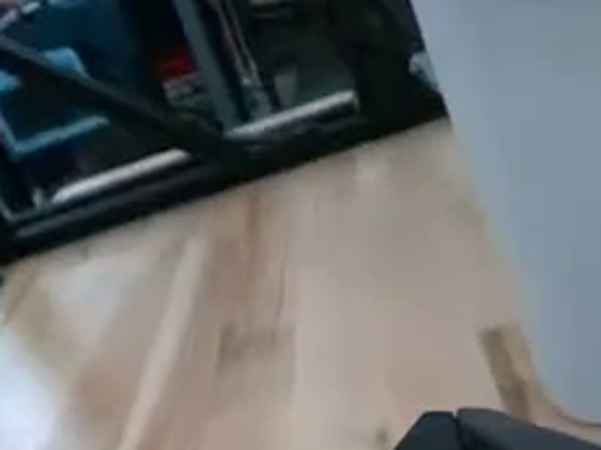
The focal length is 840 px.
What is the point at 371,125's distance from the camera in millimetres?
689

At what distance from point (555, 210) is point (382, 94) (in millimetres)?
439

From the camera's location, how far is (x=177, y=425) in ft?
1.31

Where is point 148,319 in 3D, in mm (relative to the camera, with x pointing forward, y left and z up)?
(528, 93, -60)

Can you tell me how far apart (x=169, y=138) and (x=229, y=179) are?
5.8 cm

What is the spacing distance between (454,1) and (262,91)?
295.2 cm

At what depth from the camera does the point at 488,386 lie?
34.0 centimetres

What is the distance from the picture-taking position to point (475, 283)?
423mm

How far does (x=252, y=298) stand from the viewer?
1.648 ft

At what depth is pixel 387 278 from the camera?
0.47m

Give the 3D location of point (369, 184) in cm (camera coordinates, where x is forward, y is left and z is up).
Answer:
(60.8, -5.1, 2.8)

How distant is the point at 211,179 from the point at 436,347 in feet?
1.20

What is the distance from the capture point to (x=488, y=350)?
0.37 meters

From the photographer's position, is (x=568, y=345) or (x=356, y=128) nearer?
(x=568, y=345)

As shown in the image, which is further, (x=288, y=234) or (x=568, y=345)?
(x=288, y=234)

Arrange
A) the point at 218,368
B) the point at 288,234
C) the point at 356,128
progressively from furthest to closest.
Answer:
the point at 356,128 → the point at 288,234 → the point at 218,368

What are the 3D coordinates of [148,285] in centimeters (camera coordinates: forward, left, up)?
(57.9, 10.1, -4.2)

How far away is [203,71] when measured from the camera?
9.061 feet

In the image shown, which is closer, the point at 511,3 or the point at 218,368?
the point at 511,3

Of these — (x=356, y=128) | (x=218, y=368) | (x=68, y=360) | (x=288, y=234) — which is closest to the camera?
(x=218, y=368)

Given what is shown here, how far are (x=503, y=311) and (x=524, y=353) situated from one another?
1.56 inches

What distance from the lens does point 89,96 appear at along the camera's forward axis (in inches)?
26.82

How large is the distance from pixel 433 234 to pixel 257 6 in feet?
0.55
